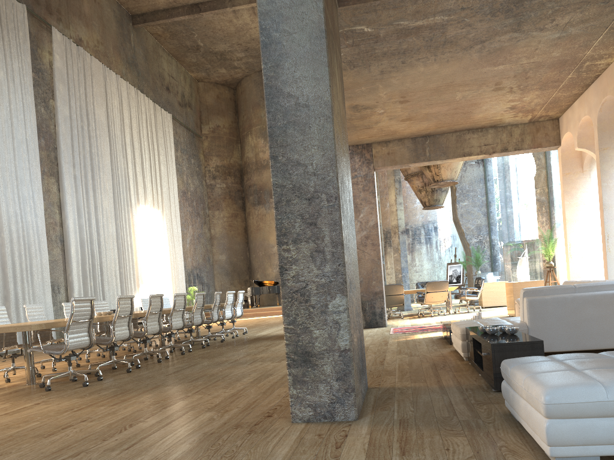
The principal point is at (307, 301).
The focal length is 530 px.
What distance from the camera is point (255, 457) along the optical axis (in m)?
2.83

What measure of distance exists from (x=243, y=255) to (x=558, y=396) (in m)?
25.1

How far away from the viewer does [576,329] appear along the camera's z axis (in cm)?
537

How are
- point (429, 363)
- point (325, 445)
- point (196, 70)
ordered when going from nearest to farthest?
1. point (325, 445)
2. point (429, 363)
3. point (196, 70)

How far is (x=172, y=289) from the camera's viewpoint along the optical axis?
20.7m

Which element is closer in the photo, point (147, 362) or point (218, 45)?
point (147, 362)

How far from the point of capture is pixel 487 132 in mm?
10548

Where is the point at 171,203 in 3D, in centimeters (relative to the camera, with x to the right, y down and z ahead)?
(-545, -395, 2124)

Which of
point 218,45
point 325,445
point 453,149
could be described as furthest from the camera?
point 218,45

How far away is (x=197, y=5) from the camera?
1895 cm

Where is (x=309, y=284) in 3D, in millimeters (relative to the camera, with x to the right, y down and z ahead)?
(18, -112, 3473)

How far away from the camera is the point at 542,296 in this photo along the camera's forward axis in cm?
547

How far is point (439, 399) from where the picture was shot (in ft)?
12.6

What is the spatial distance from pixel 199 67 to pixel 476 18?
20.8 m

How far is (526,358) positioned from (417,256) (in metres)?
21.3

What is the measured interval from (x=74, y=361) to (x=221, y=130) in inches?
772

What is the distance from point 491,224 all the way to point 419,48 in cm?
2038

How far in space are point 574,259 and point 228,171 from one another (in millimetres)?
19321

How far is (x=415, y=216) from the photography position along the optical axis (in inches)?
943

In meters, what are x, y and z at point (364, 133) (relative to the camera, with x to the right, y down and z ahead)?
(1.13, -3.26, 10.26)

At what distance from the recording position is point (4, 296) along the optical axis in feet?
39.0

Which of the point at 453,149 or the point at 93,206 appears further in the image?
the point at 93,206

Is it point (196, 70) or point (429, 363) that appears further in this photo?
point (196, 70)
